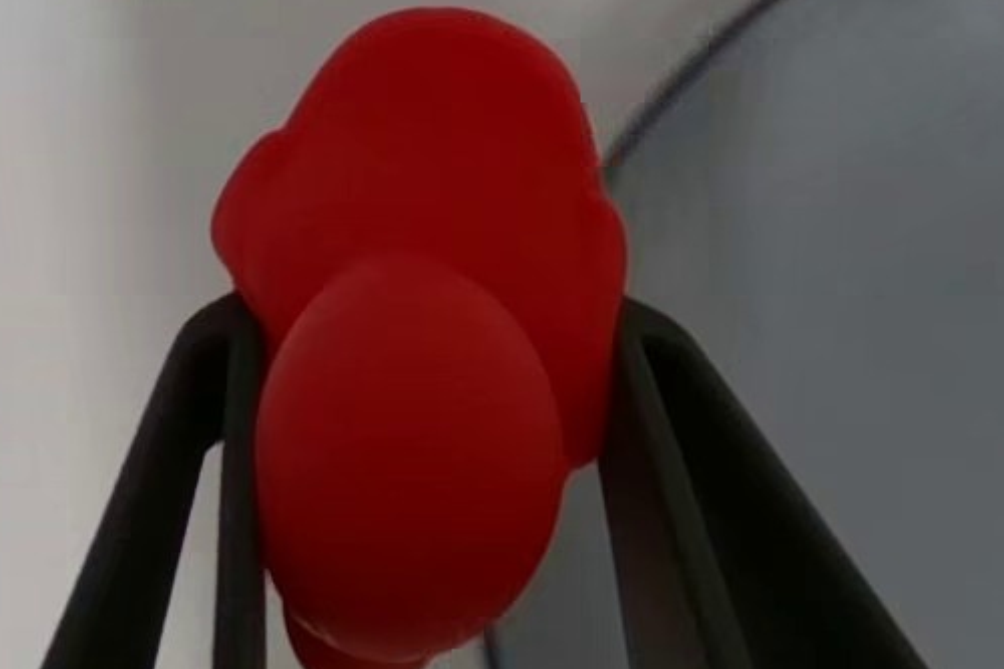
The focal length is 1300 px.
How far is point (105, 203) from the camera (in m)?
0.274
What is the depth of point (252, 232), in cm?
11.3
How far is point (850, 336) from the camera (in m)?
0.218
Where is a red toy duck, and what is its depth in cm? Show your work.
Location: (416, 221)
Edge pixels: (382, 19), (482, 627)
Span in the image = sqrt((482 - 382)**2 + (627 - 19)**2) = 616 px
True span ~ 5.3 cm
Depth = focal length * true span / span in the image = 1300 * 5.3 / 616 = 11.2 cm
